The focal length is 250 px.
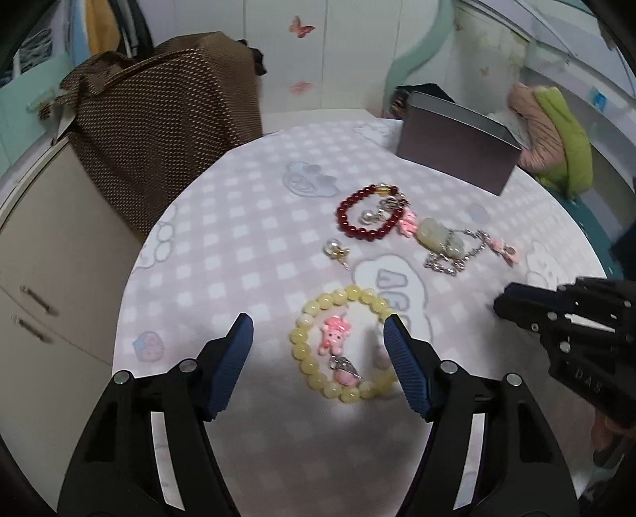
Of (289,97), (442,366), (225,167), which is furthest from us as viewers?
(289,97)

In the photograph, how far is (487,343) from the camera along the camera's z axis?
0.420ft

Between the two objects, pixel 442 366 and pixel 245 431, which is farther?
pixel 245 431

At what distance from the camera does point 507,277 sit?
0.525 ft

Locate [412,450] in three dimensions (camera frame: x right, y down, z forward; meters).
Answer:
(0.050, 0.104, 0.092)

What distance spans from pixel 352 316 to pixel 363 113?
4.446 ft

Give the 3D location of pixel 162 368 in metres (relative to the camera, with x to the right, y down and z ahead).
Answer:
(-0.095, 0.069, 0.115)

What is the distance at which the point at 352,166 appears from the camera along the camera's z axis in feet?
0.800

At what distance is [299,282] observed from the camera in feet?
0.516

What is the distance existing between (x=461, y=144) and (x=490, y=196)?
0.071 meters

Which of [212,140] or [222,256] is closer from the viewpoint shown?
[222,256]

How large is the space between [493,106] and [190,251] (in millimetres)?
2076

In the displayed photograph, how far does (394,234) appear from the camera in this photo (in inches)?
7.27

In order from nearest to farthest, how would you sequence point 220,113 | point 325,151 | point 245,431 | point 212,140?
point 245,431, point 325,151, point 220,113, point 212,140

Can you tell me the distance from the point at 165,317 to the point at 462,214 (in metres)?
0.264

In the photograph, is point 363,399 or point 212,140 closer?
point 363,399

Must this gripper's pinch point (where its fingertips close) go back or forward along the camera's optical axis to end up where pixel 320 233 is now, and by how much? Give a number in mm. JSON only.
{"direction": "forward", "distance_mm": 53}

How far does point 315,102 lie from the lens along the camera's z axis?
116.6cm

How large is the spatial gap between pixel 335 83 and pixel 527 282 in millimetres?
1347

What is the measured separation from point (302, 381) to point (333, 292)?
0.189 ft

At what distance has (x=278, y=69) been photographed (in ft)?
3.199

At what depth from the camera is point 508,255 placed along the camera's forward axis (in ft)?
0.554

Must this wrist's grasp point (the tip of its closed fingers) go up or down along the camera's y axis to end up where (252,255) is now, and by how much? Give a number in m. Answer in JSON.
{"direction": "up", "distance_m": 0.035}

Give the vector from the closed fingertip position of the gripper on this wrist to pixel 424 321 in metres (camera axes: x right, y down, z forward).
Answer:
(0.068, 0.007, 0.010)

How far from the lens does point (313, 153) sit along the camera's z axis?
258 millimetres

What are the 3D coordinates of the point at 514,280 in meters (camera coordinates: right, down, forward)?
(0.168, 0.021, 0.159)

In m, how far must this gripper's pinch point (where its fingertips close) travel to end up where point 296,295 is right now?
0.027
